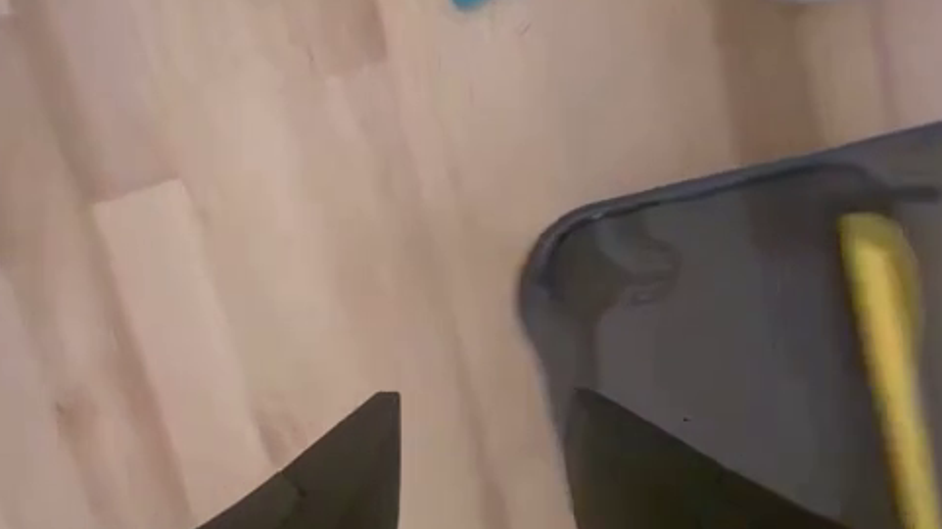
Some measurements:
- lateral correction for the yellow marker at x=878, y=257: Right.
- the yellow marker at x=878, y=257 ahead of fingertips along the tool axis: 10.5 centimeters.
